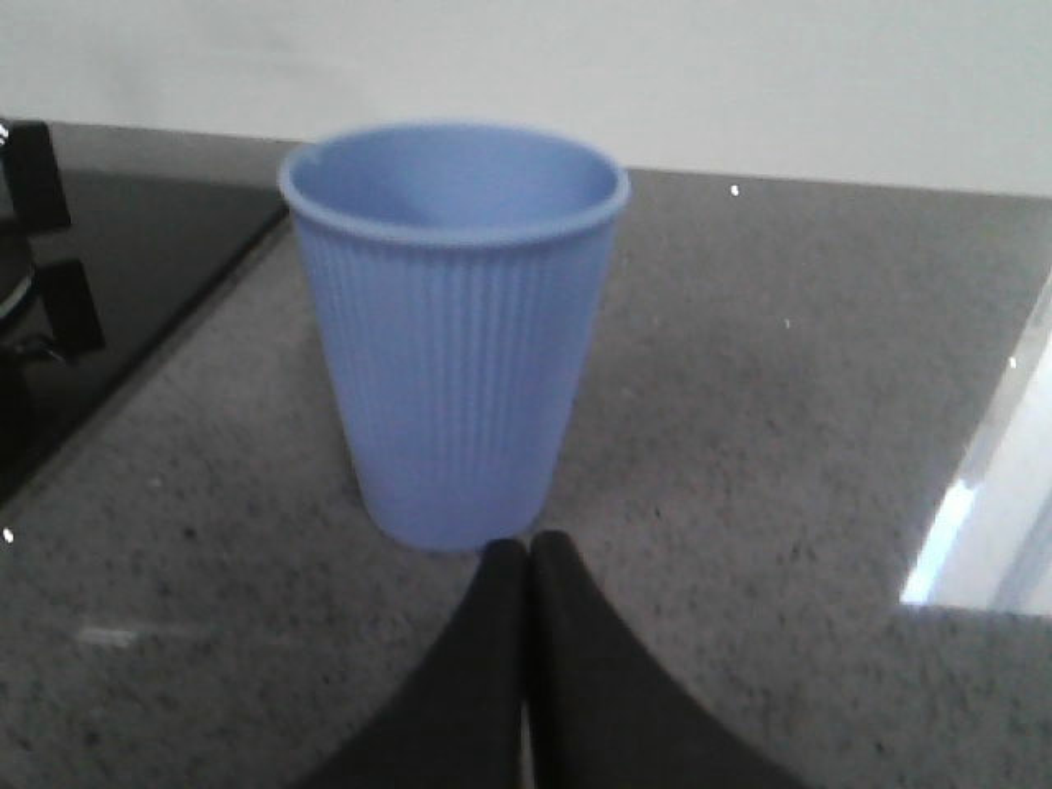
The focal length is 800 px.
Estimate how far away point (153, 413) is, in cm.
27.5
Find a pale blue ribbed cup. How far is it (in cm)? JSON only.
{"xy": [472, 278], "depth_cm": 16.7}
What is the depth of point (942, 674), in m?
0.20
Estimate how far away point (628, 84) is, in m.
0.49
